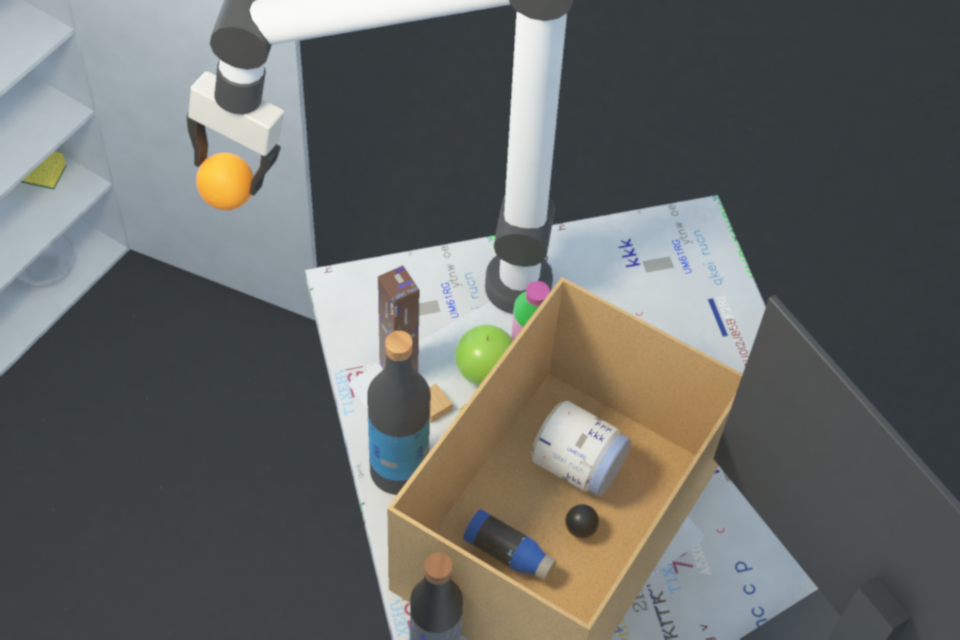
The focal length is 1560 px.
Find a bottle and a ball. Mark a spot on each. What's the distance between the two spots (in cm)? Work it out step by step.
Bottle: pixel (397, 417), depth ≈ 182.5 cm
Ball: pixel (582, 521), depth ≈ 192.5 cm
Gap across the image ≈ 26.1 cm
Depth gap = 192.5 − 182.5 = 10.0 cm
Distance = √(gap across the image² + depth gap²) = √(26.1² + 10.0²) = 28.0 cm
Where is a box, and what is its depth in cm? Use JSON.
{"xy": [398, 310], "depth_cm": 192.3}
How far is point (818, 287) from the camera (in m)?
3.327
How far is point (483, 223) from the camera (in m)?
3.384
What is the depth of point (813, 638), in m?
1.889
